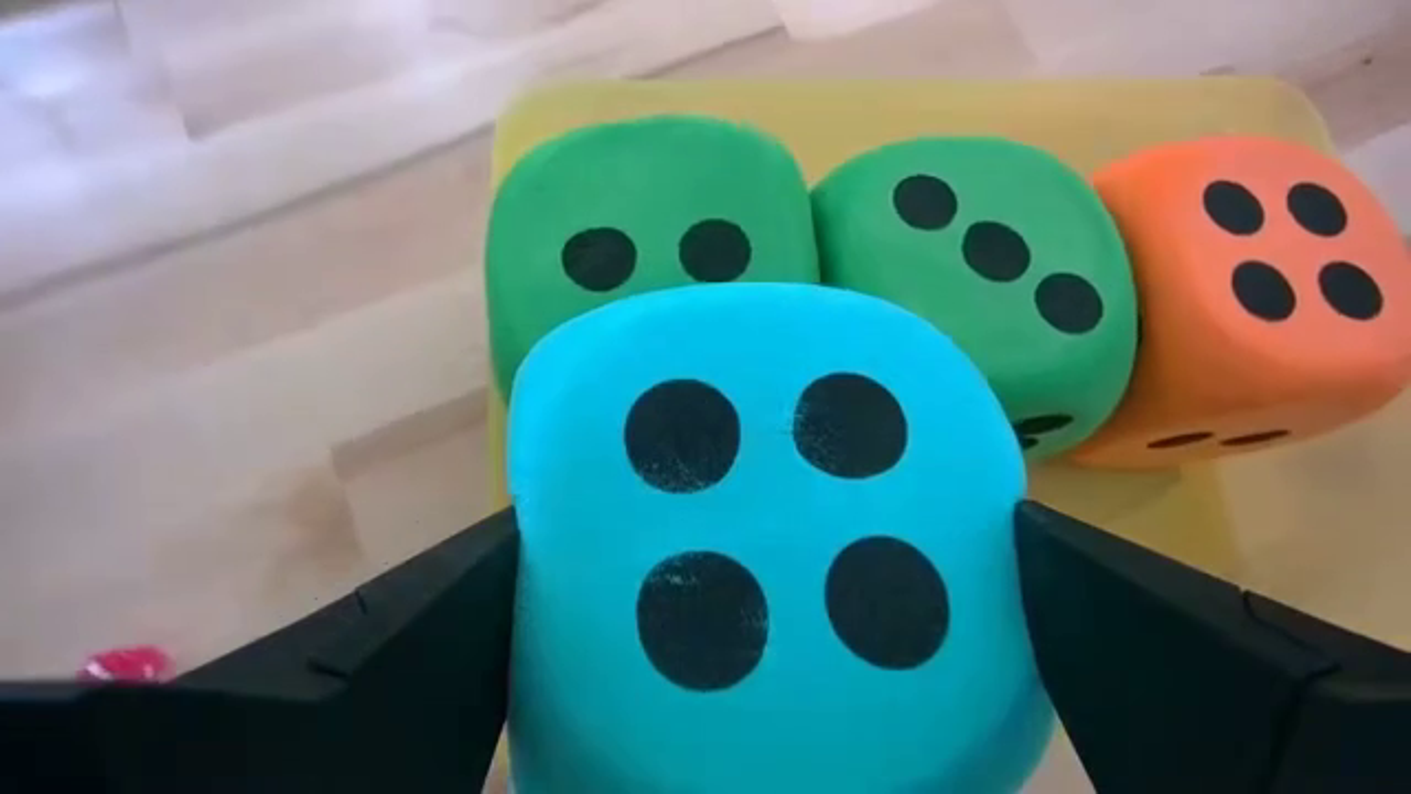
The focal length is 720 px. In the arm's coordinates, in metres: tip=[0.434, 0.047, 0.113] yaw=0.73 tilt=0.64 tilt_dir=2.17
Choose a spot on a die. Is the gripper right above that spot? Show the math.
Die: at (759, 550)
Where the gripper would land: (777, 527)
Gap right in the image ≈ -0.006 m
Gap up in the image ≈ -0.005 m
Image right, in the arm's axes = (cos(yaw), sin(yaw)) = (cos(0.73), sin(0.73)) = (0.745, 0.667)
Image up, in the arm's axes = (-sin(yaw), cos(yaw)) = (-0.667, 0.745)
Move = gap right * image right + gap up * image up = -0.006 * (0.745, 0.667) + (-0.005) * (-0.667, 0.745) = (-0.001, -0.008) m
Goal = tip + move = (0.434, 0.047) + (-0.001, -0.008) = (0.433, 0.039) m
Length of the move = sqrt((-0.001)^2 + (-0.008)^2) = 0.008 m
Lined up (within 0.02 m)? 0.008 < 0.02, so yes
